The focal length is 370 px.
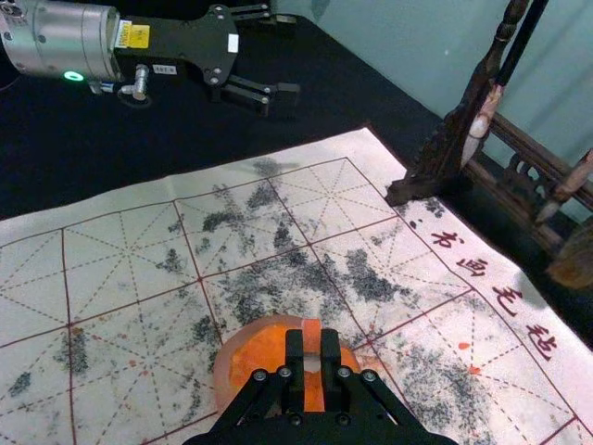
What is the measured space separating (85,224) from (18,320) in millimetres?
96

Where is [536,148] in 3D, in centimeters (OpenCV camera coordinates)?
(17.4, -5.3, 25.8)

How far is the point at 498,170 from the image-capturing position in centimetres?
40.9

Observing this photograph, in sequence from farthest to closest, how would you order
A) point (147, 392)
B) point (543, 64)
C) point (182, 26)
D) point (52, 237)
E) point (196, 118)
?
point (196, 118), point (543, 64), point (52, 237), point (182, 26), point (147, 392)

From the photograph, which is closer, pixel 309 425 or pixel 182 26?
pixel 309 425

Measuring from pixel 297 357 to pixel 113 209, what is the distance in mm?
273

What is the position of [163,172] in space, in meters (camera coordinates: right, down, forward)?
(-0.138, -0.053, 0.384)

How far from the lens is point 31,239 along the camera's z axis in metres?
0.315

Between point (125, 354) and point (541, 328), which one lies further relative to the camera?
point (541, 328)

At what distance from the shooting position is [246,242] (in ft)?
1.067

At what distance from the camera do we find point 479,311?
0.277 metres

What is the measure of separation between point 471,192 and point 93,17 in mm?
374

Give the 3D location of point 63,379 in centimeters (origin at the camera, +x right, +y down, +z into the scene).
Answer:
(-15.3, 10.4, 23.9)

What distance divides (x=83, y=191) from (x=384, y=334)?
1.020 ft

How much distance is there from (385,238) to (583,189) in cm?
14.9

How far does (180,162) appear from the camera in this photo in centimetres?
39.6

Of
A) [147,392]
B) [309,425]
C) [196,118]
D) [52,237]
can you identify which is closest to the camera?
[309,425]

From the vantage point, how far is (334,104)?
49.6cm

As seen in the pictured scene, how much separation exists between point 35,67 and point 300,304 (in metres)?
0.278

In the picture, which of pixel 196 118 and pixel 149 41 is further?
pixel 196 118

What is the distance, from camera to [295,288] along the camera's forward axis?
0.967ft

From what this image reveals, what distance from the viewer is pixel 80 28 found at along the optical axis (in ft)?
0.889

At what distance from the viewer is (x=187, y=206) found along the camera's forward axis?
35.2cm
